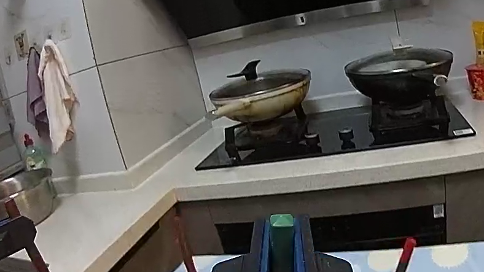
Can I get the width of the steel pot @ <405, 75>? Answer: 16.8 centimetres
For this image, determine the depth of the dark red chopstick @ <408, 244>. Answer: 29.7 centimetres
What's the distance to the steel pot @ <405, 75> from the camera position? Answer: 93.7 centimetres
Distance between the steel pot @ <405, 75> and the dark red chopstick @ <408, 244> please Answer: 71.5 centimetres
